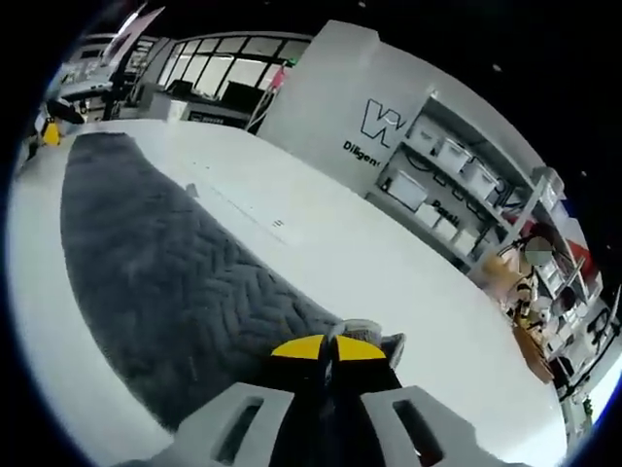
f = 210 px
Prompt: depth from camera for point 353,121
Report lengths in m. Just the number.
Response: 2.189

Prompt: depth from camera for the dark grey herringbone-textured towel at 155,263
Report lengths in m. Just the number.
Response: 0.129

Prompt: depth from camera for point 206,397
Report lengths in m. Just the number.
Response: 0.080

